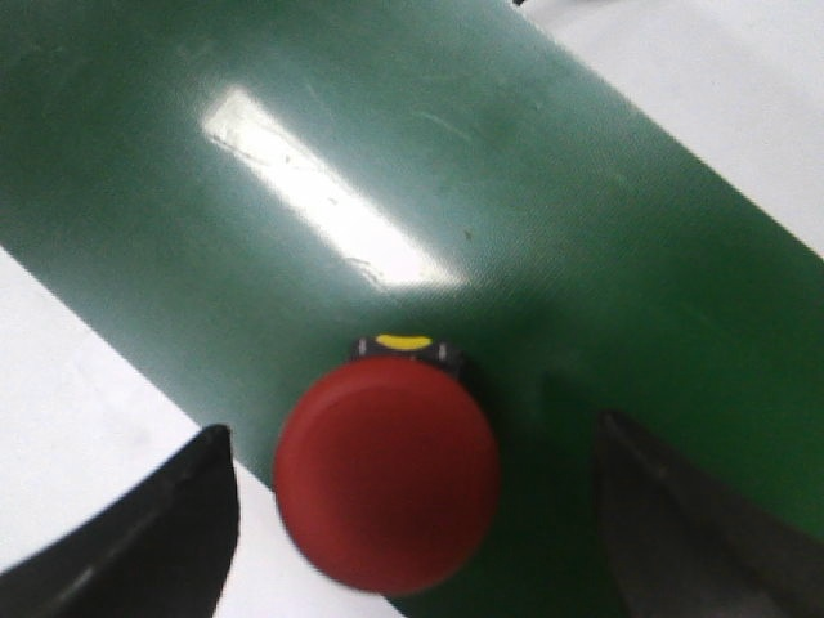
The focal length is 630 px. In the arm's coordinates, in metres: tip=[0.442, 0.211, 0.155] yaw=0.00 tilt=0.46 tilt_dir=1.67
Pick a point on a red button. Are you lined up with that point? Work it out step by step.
Red button: pixel (388, 475)
Going straight down, the gripper lands at: (424, 465)
Offset right in the image ≈ -0.006 m
Offset up in the image ≈ -0.002 m
Image right, in the arm's axes = (cos(yaw), sin(yaw)) = (cos(0.00), sin(0.00)) = (1.000, 0.000)
Image up, in the arm's axes = (-sin(yaw), cos(yaw)) = (0.000, 1.000)
Move = offset right × image right + offset up × image up = -0.006 × (1.000, 0.000) + (-0.002) × (0.000, 1.000) = (-0.006, -0.002) m
Goal = tip + move = (0.442, 0.211) + (-0.006, -0.002) = (0.436, 0.209) m
Length of the move = √((-0.006)² + (-0.002)²) = 0.006 m
Lined up (within 0.02 m)? 0.006 < 0.02, so yes
